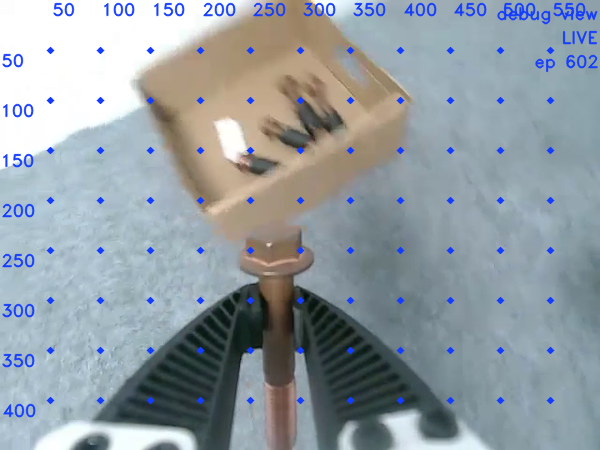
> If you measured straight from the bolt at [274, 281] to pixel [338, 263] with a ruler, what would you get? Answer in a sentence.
A string stretched from the bolt at [274, 281] to pixel [338, 263] would measure 24.4 centimeters.
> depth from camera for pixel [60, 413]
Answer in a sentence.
The estimated depth of pixel [60, 413] from the camera is 33.0 centimeters.
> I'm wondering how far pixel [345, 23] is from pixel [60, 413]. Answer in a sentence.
The Euclidean distance from pixel [60, 413] to pixel [345, 23] measures 47.3 centimeters.
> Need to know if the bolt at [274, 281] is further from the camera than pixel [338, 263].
Nope
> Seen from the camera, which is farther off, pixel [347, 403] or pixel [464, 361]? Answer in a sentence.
Looking at pixel [347, 403] and pixel [464, 361], the one further back is pixel [464, 361].
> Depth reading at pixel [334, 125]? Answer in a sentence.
The estimated depth of pixel [334, 125] from the camera is 40.6 centimeters.
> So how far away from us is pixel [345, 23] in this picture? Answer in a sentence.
Looking through the camera, pixel [345, 23] is about 48.6 centimeters away.
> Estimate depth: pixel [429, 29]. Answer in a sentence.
Pixel [429, 29] is at a depth of 46.2 centimeters.
